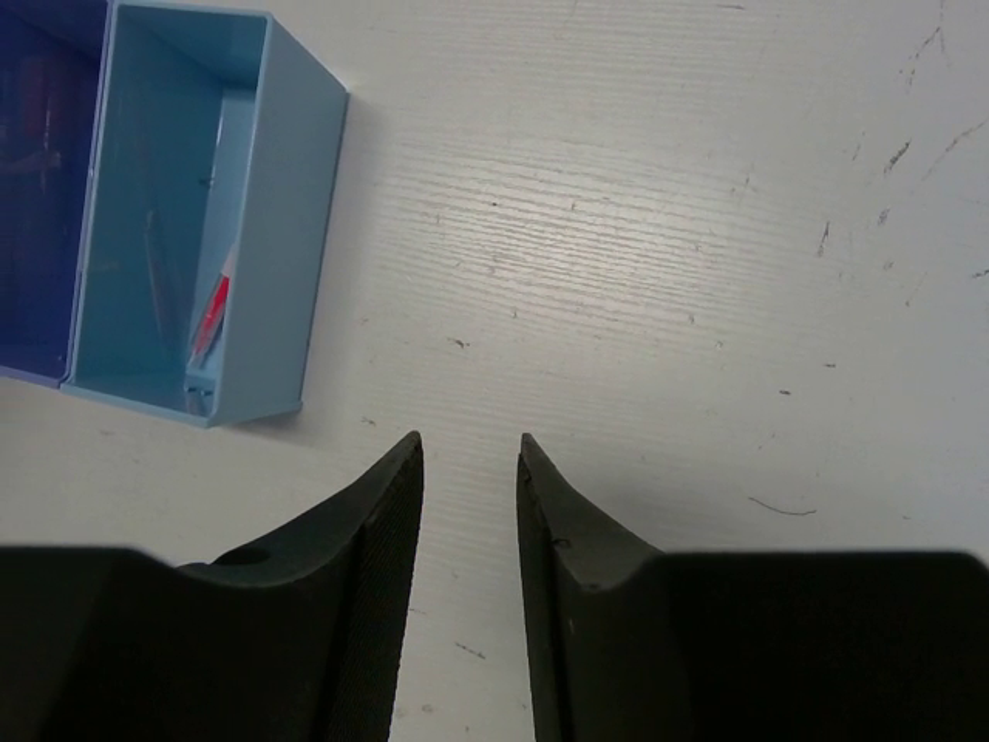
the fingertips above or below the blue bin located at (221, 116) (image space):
below
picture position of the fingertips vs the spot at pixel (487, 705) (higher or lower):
higher
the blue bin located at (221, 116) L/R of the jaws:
left
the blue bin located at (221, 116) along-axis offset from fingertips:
22 cm
